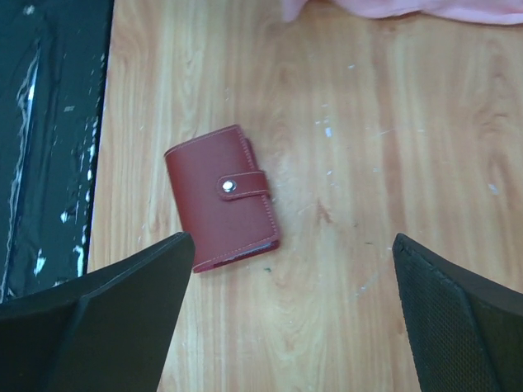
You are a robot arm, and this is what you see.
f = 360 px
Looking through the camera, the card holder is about 28.5 cm away.
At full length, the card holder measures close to 10.7 cm.
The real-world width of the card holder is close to 7.6 cm.
